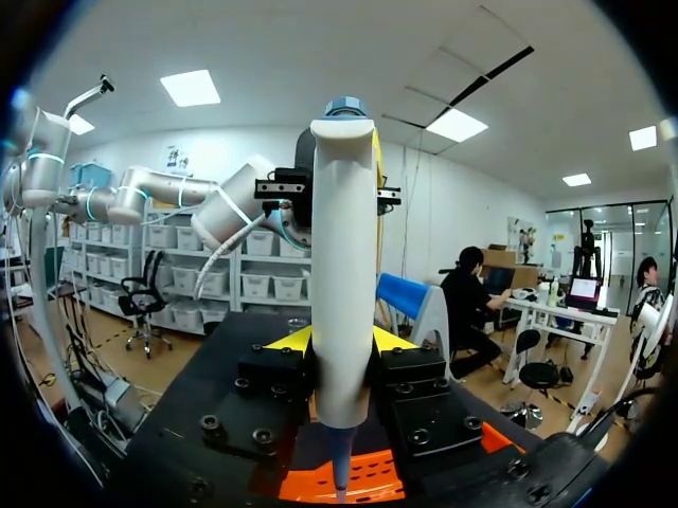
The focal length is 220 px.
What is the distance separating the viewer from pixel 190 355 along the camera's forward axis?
5.038 feet

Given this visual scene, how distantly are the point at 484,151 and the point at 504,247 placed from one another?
6.042ft

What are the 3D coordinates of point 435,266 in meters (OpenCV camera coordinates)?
(1.349, 0.276, 3.067)

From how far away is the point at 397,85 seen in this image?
1.661m

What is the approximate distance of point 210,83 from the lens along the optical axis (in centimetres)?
145.9

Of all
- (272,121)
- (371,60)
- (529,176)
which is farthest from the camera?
(529,176)

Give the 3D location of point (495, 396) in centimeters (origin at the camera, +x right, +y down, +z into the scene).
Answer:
(118.6, 116.6, 114.5)

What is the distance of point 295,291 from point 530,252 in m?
4.856

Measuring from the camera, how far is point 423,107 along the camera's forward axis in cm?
196.1

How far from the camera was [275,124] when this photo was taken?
250.9 centimetres

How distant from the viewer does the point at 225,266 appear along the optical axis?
2.195 metres

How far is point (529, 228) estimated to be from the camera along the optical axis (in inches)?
144.90

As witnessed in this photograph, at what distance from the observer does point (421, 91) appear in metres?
1.692

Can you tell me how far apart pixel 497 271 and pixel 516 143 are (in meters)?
1.868

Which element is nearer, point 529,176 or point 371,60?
point 371,60

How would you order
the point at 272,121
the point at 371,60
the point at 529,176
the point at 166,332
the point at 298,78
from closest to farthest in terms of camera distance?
the point at 371,60
the point at 298,78
the point at 166,332
the point at 272,121
the point at 529,176

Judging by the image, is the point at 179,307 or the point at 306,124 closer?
the point at 179,307

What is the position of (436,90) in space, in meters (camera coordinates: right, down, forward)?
(0.897, -1.504, 1.618)

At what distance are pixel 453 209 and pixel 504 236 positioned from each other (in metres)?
1.452

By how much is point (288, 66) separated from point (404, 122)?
1505 millimetres

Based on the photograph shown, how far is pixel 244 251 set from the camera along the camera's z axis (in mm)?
2091

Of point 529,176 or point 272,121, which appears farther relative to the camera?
point 529,176

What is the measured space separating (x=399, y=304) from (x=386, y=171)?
2729 millimetres
